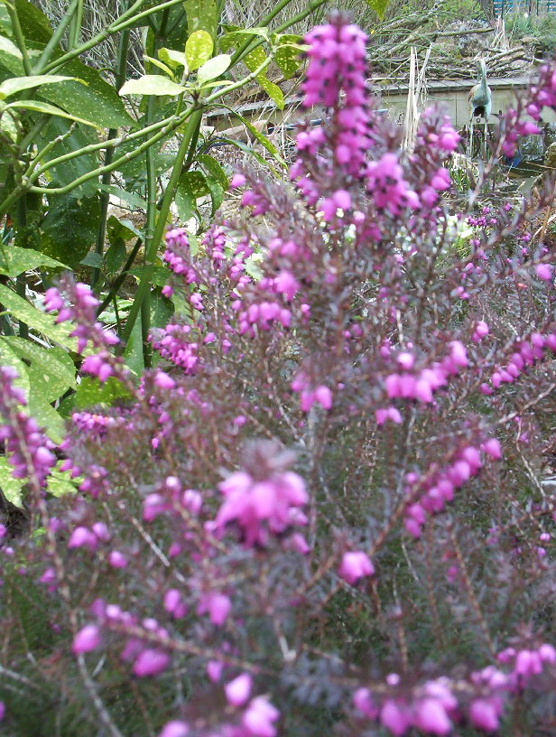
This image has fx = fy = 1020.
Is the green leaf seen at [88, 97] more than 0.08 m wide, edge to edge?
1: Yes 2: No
2
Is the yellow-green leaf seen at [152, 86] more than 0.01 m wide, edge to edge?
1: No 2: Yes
2
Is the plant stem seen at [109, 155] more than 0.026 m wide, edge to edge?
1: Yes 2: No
2
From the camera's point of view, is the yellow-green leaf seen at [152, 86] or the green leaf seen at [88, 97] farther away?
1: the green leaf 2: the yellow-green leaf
1
